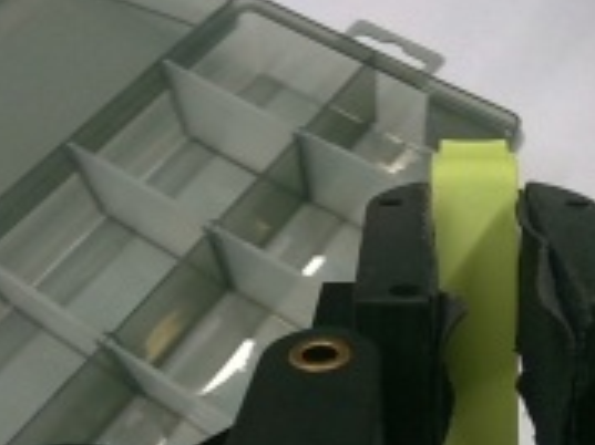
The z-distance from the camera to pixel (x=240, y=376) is 25.4 cm.
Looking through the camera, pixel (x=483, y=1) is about 35.9 cm away.
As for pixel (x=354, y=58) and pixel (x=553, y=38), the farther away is pixel (x=553, y=38).
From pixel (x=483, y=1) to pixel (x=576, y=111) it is 8.3 cm.
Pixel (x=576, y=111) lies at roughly 31.2 cm from the camera.
